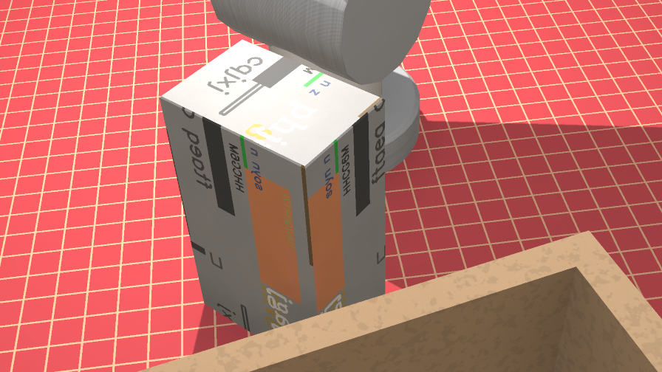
Q: In this picture, how far from the camera is the spot at column 224, row 137 in m? Number only.
A: 0.453
Q: which is nearer, the spot at column 352, row 280 or the box at column 279, row 187
A: box at column 279, row 187
Q: Distance from the spot at column 564, row 371 to the box at column 279, row 187 in m? Number only.
A: 0.173
